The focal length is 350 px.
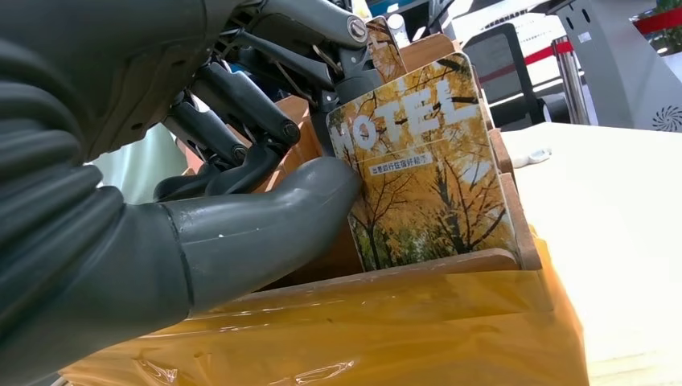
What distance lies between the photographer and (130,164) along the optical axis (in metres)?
0.906

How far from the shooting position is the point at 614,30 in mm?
1155

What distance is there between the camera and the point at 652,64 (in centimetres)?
114.6

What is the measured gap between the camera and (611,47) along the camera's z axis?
3.817ft

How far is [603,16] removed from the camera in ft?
3.782
